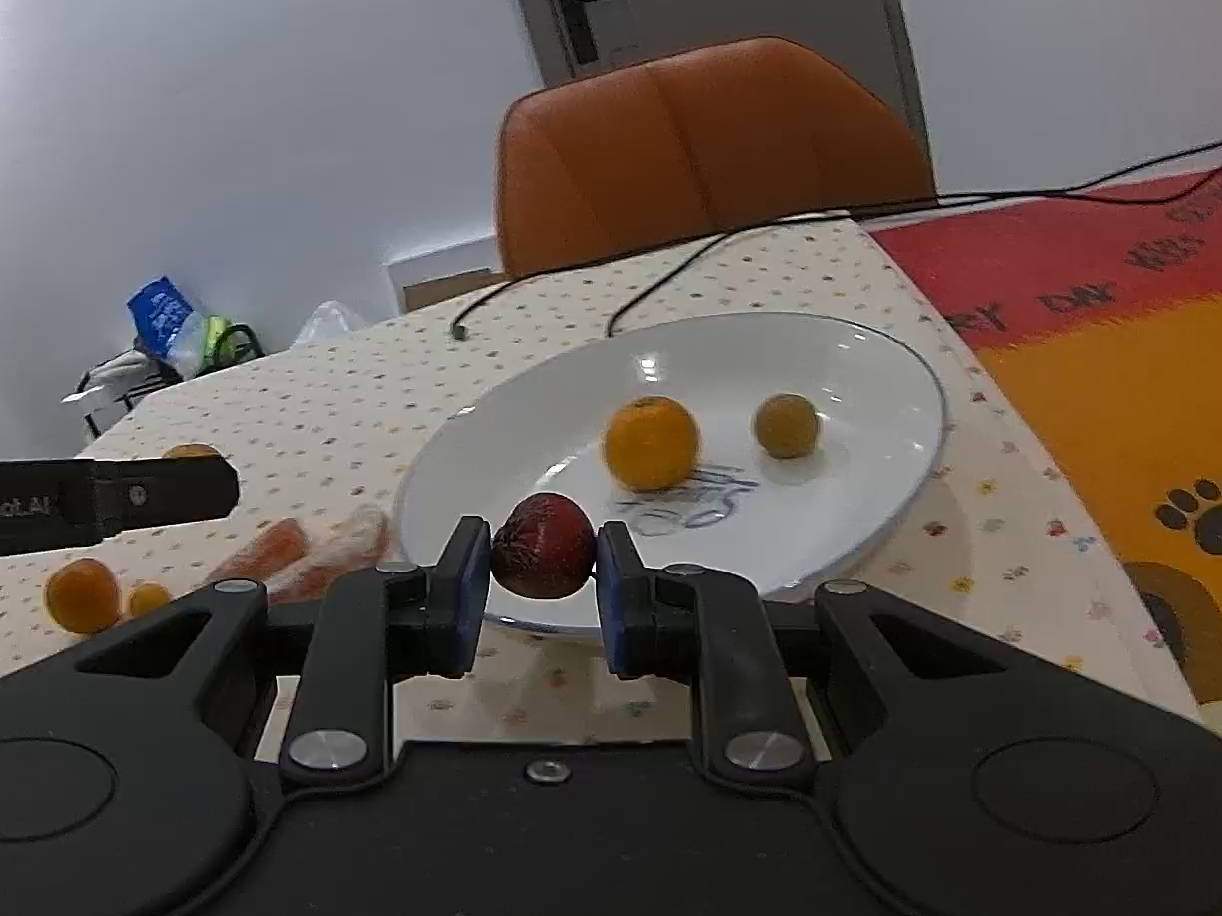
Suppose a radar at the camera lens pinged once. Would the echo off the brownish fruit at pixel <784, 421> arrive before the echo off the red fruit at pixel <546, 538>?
no
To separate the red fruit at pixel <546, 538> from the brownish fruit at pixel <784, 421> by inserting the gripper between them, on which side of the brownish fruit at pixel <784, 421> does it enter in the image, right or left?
left
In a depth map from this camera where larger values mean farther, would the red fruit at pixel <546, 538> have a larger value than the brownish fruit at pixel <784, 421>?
no
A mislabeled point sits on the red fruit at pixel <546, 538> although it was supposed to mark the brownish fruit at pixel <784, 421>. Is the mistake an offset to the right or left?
left
